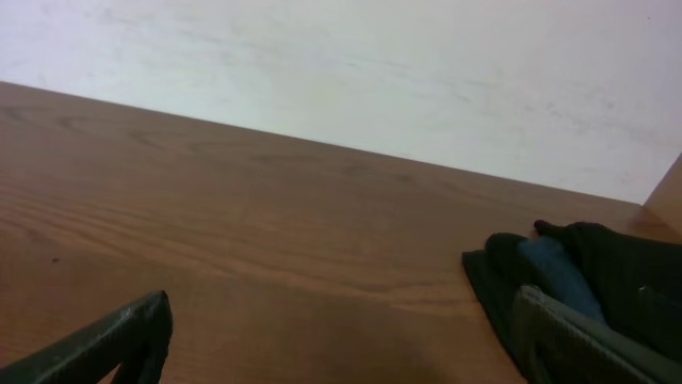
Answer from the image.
Exercise: find the lateral displacement from the fingertips to the blue cloth located at x=544, y=251.
A: left: 23.6cm B: right: 23.6cm
B
Do I correct left or right to get aligned with the black garment located at x=629, y=266?
A: left B: right
B
Give the along-axis distance from the fingertip plane to the black garment located at x=629, y=266.
A: 23.5cm B: 12.8cm C: 42.9cm
A
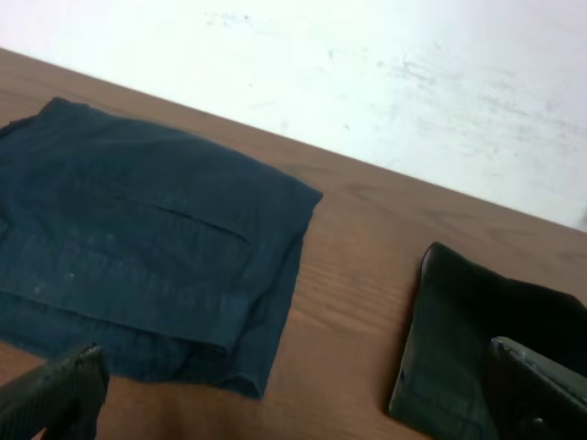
Exercise: find the lateral displacement from the fingertips to the garment located at x=103, y=231.
A: right: 13.1cm B: left: 13.1cm
B
Do I correct left or right to get aligned with the cloth located at x=476, y=306?
A: right B: left
A
Give the along-axis distance from the fingertip plane to the garment located at x=103, y=231.
A: 8.3cm B: 11.8cm C: 16.9cm D: 5.8cm
C
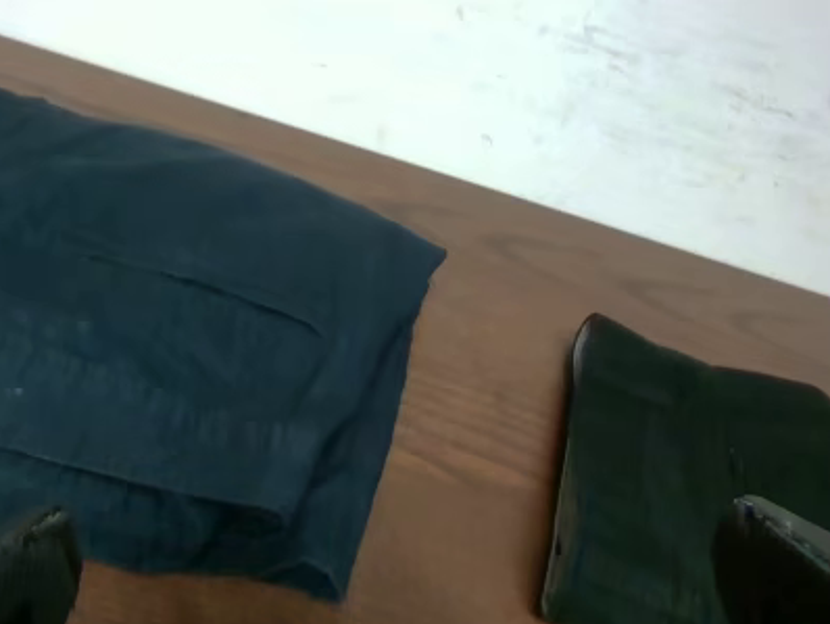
Exercise: find the lateral displacement from the fingertips to the cloth located at x=693, y=433.
A: right: 15.8cm B: left: 15.8cm
A
Do I correct left or right to get aligned with the black garment located at x=76, y=318?
A: right B: left
B
Give the along-axis distance from the fingertip plane to the cloth located at x=693, y=433.
A: 47.9cm B: 32.6cm C: 22.2cm
C
